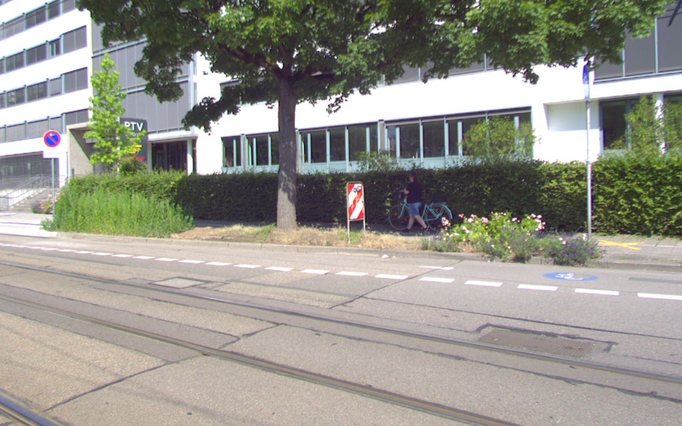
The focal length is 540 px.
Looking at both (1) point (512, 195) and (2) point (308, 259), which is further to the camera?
(1) point (512, 195)

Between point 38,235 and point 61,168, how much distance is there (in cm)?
2718

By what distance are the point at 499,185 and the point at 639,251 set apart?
4275 millimetres

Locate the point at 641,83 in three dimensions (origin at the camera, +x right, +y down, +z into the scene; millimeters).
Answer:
(10344, -4356, 18796)

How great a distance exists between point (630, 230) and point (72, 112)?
3970cm

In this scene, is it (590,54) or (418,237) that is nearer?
(590,54)

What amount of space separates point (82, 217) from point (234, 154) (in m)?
14.3

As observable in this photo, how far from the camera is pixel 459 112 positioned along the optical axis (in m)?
22.5

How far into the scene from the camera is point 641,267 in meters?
8.72

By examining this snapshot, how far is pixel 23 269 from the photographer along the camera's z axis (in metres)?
9.49

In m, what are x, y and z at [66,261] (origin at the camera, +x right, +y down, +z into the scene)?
(-5.43, 0.93, 10.43)

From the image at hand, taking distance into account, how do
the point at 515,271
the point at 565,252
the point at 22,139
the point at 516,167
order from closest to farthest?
the point at 515,271
the point at 565,252
the point at 516,167
the point at 22,139

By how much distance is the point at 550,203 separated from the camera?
42.8ft

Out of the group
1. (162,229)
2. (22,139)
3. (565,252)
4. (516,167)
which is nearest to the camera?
(565,252)

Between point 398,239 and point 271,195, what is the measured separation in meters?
7.23

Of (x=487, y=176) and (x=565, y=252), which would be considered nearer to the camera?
(x=565, y=252)

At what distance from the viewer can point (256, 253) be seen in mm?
11533

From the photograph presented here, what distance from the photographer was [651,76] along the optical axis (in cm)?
1861

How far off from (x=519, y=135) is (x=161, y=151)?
25371 mm

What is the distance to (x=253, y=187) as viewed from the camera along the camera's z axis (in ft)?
61.3

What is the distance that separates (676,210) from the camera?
11712 millimetres

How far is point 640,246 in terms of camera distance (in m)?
10.5

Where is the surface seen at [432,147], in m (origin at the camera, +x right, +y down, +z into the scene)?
(4.88, -3.40, 28.88)
